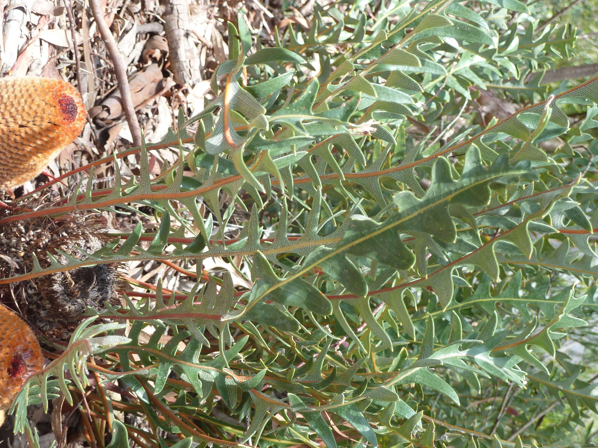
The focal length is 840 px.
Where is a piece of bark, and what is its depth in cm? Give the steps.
Position in the image: (137, 90)
Edges: (108, 110), (161, 73)
Apparent span = sqrt((161 - 108)^2 + (110 - 73)^2) = 65 px
Real span ≈ 5.9 cm
Depth = focal length * real span / apparent span = 840 * 5.9 / 65 = 76.2 cm
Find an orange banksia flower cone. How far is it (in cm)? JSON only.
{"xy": [10, 128], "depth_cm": 54.0}
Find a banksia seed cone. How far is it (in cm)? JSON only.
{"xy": [52, 289], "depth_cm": 56.0}
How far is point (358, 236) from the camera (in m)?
0.403
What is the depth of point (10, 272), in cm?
56.5
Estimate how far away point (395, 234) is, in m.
0.392
